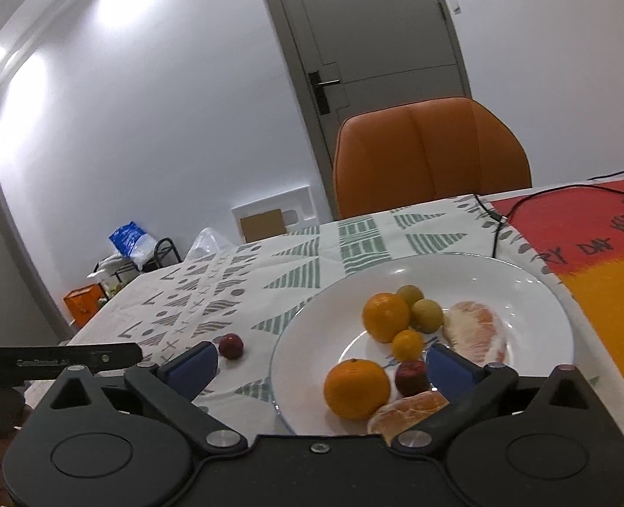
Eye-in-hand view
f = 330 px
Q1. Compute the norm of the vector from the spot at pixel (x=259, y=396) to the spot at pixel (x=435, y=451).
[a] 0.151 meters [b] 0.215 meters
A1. [b] 0.215 meters

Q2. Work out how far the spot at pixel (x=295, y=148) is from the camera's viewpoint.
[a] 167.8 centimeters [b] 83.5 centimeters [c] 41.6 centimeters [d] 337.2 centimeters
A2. [a] 167.8 centimeters

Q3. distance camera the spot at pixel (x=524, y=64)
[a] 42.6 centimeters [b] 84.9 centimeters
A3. [b] 84.9 centimeters

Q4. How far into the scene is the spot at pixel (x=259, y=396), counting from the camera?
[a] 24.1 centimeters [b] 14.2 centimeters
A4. [a] 24.1 centimeters

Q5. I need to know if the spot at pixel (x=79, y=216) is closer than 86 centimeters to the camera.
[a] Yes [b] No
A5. [b] No

